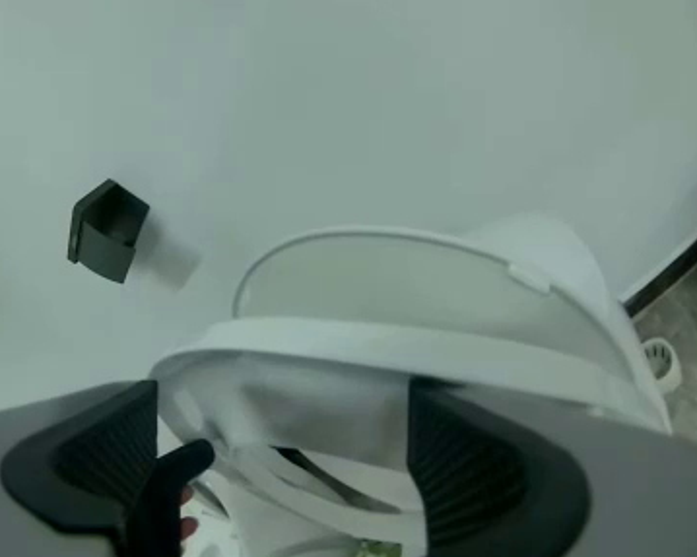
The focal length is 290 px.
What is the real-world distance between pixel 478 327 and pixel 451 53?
32.4 cm

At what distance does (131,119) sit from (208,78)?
0.161 m

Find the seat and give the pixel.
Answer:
(294, 371)

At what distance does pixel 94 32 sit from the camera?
0.236 meters

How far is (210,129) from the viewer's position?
362mm

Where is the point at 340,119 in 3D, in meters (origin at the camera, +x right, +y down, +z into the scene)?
(-0.003, -0.211, 0.361)

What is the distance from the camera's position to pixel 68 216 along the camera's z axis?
1.503 feet

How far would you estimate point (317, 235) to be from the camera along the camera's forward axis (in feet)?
0.615

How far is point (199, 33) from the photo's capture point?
0.272 m

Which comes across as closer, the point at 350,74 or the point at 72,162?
the point at 350,74

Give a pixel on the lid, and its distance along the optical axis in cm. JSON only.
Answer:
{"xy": [393, 270], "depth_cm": 19.0}

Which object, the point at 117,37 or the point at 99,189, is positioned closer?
the point at 117,37

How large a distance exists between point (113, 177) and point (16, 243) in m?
0.558

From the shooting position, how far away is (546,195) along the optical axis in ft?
1.414

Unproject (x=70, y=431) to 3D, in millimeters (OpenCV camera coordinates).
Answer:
(-52, 33, 39)

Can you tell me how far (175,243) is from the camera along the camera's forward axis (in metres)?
0.505

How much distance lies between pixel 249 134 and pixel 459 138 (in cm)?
29.6

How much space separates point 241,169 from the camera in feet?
1.336

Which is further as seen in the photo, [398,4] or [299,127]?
[299,127]
